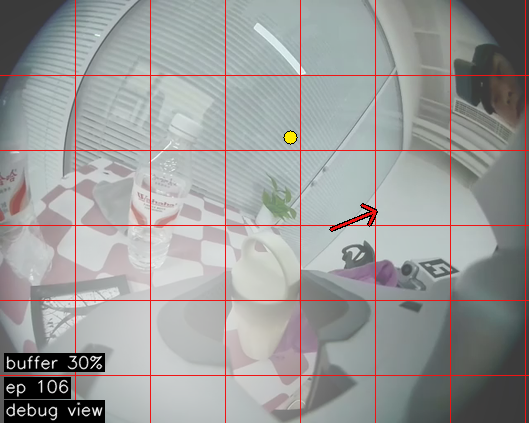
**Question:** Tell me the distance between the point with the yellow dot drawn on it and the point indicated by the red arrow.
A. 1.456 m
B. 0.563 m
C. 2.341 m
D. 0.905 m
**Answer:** A

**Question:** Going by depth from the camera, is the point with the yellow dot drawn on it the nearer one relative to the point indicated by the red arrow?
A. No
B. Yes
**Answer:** B

